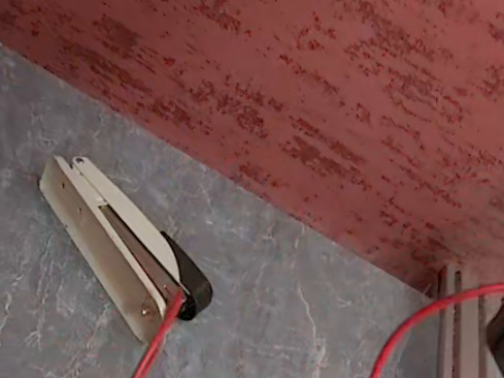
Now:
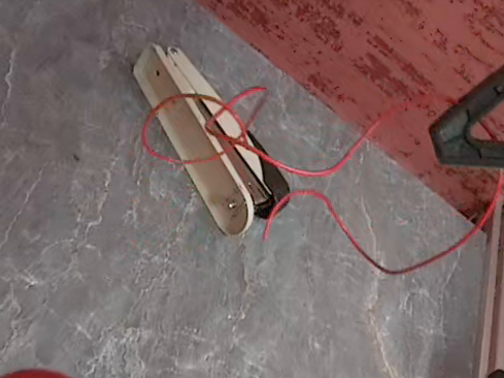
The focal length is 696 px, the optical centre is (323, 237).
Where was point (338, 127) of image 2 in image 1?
[270, 214]
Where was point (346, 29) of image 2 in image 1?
[269, 116]
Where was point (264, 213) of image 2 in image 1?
[186, 314]
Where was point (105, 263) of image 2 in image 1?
out of view
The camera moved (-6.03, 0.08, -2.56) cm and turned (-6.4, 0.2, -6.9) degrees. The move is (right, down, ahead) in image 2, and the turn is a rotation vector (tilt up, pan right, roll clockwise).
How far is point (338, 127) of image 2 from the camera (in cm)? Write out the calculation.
In image 1: (270, 214)
Lens distortion: small, but non-square pixels can throw off triangulation
Estimated depth ≈ 67.0 cm
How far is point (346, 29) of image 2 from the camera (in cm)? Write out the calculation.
In image 1: (269, 116)
Lens distortion: small, but non-square pixels can throw off triangulation
Estimated depth ≈ 68.4 cm
